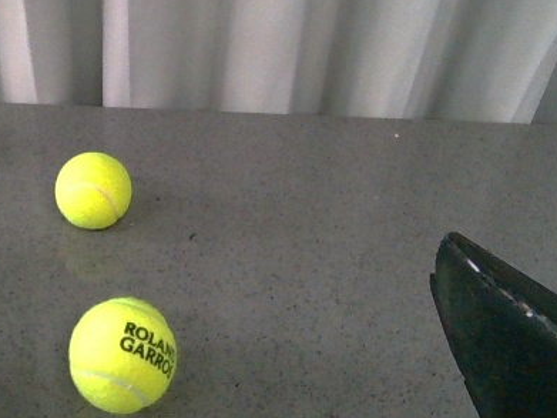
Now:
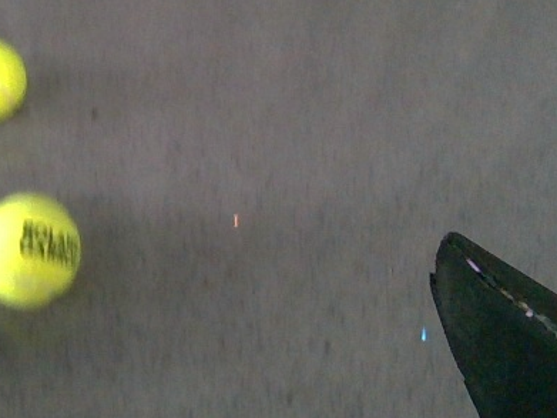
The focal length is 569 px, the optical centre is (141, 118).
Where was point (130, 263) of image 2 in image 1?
[223, 387]
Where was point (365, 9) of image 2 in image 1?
[467, 165]
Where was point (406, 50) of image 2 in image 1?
[515, 208]
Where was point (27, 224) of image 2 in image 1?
[130, 323]
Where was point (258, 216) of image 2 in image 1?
[360, 357]
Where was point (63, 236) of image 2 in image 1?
[162, 341]
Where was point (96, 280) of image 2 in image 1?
[187, 400]
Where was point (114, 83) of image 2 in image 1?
[212, 209]
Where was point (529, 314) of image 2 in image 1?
on the gripper
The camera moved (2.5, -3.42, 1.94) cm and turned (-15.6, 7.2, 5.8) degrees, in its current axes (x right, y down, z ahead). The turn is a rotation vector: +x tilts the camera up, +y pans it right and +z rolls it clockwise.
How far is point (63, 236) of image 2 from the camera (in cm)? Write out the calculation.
Match in image 1: (162, 341)
Lens distortion: small
Corrected for the turn = (162, 341) rotated by (15.6, -7.2, -5.8) degrees = (104, 177)
Disparity in y = 177 − 236 = -59 px
Pixels from centre = 177 − 118 = 59 px
Depth = (focal length × move down − pixels from centre × move ahead) ÷ disparity = (569 × (-3.42) − 59 × 1.94) ÷ (-59) = (-1945.98 − 114.46) ÷ (-59) = -2060.44 ÷ (-59) = 34.9 cm
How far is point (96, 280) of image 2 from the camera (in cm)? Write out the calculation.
Match in image 1: (187, 400)
Lens distortion: small
Corrected for the turn = (187, 400) rotated by (15.6, -7.2, -5.8) degrees = (132, 224)
Disparity in y = 224 − 280 = -56 px
Pixels from centre = 224 − 118 = 106 px
Depth = (focal length × move down − pixels from centre × move ahead) ÷ disparity = (569 × (-3.42) − 106 × 1.94) ÷ (-56) = (-1945.98 − 205.64) ÷ (-56) = -2151.62 ÷ (-56) = 38.4 cm
